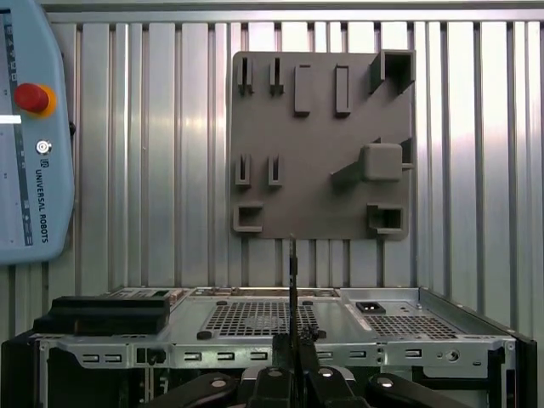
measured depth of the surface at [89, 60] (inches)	15.5
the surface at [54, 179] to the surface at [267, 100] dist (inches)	9.8
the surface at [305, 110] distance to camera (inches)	14.9
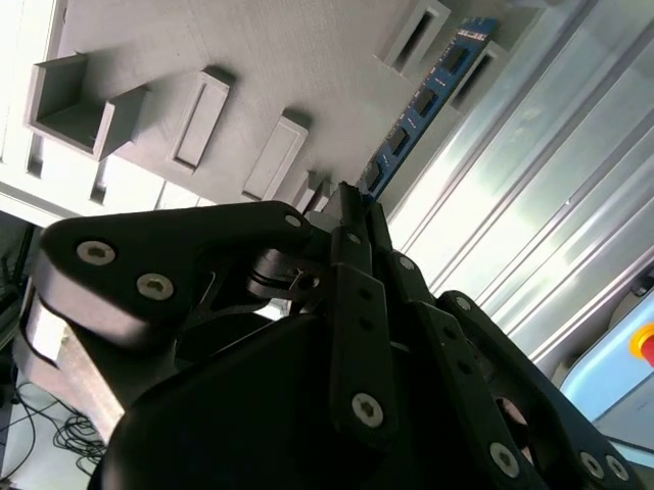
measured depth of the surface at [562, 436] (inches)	3.3
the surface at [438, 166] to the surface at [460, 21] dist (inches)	3.2
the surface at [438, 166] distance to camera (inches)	9.9
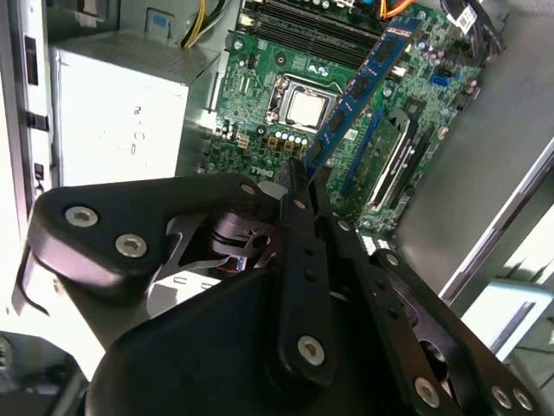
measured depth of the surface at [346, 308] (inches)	3.6
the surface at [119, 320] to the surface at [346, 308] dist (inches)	2.2
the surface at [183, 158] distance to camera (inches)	10.3
